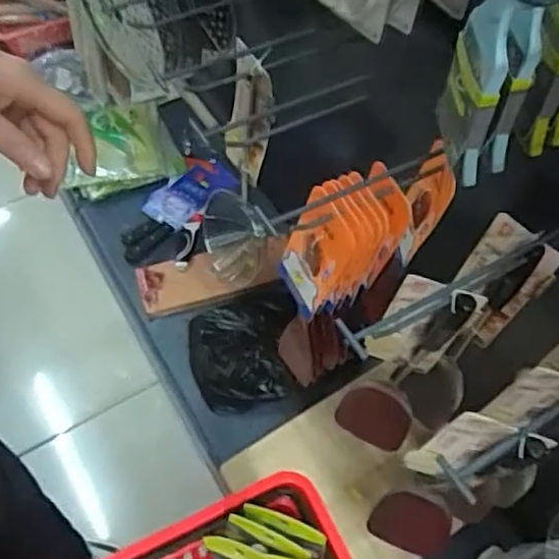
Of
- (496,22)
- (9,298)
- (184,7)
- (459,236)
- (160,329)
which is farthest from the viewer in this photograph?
(9,298)

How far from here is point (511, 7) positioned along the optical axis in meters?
0.443

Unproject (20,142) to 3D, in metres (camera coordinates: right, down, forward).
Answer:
(-0.160, -0.085, 0.395)

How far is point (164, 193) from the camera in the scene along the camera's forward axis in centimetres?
142.6

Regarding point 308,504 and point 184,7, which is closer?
point 308,504

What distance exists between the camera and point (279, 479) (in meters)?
0.607

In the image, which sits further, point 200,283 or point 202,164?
point 202,164

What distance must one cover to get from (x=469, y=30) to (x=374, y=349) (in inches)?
15.07

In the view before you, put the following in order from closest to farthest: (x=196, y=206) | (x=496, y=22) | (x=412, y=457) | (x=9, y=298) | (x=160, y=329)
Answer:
(x=496, y=22) < (x=412, y=457) < (x=160, y=329) < (x=196, y=206) < (x=9, y=298)

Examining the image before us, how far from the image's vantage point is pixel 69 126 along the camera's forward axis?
1.374 feet

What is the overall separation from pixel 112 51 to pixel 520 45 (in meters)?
0.697

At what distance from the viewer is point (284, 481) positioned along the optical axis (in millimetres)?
607

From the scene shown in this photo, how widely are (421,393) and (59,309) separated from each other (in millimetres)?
962

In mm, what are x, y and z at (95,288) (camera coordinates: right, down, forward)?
(-439, 21, 1551)

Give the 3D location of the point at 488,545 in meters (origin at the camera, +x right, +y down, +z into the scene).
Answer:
(0.339, 0.430, 1.101)

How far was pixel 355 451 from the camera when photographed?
3.869 ft

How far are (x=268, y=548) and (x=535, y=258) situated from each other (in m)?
0.367

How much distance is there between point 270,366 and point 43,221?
72.7 cm

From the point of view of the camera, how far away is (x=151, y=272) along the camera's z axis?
1333 mm

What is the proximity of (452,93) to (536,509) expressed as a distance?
0.804 metres

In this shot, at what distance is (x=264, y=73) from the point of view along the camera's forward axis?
743 mm

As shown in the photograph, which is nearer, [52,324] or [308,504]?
[308,504]

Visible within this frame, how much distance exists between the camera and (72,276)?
5.110 feet
